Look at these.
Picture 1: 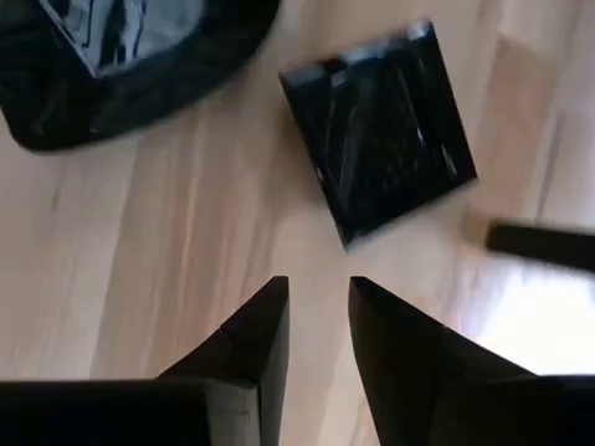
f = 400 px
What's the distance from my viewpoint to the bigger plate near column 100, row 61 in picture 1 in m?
0.117 m

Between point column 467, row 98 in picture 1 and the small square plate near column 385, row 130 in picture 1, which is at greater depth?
point column 467, row 98 in picture 1

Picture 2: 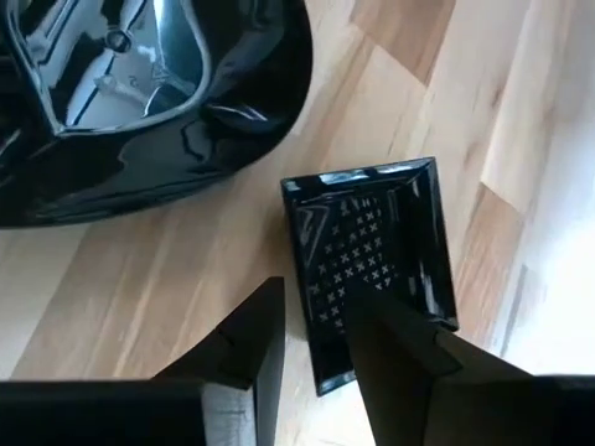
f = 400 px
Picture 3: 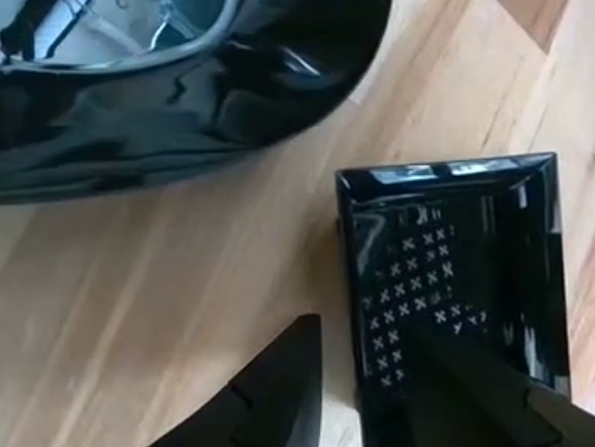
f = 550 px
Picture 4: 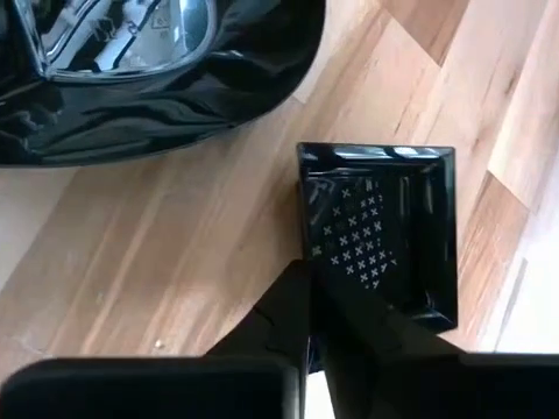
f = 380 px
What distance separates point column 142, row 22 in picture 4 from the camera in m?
0.093 m

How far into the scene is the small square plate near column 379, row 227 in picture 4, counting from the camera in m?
0.125 m

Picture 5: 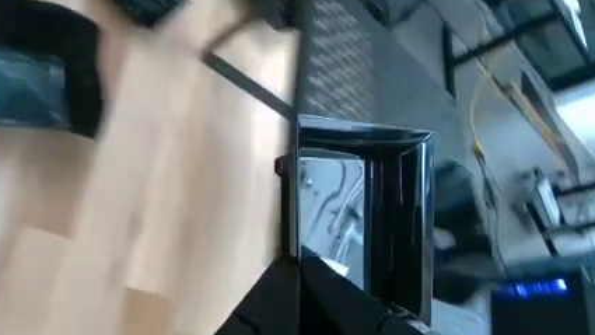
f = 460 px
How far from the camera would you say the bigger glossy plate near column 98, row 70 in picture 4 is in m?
0.088 m

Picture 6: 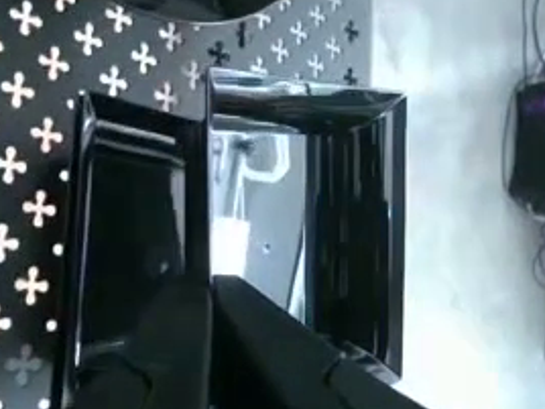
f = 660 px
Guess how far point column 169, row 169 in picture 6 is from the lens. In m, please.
0.151 m

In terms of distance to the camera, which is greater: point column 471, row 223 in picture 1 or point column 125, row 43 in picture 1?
point column 471, row 223 in picture 1

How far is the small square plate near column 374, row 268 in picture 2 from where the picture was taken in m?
0.136 m

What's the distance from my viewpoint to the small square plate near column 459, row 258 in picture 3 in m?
0.124 m

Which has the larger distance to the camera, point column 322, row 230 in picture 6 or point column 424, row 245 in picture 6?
point column 424, row 245 in picture 6

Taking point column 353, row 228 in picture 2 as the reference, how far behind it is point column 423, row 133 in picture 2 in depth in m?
0.030 m

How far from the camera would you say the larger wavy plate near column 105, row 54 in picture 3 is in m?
0.093 m

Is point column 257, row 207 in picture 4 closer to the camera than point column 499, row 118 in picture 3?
yes

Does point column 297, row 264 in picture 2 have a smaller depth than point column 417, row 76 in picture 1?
yes

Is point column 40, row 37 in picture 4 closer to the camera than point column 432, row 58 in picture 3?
yes

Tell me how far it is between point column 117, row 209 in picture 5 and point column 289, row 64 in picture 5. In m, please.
0.269 m

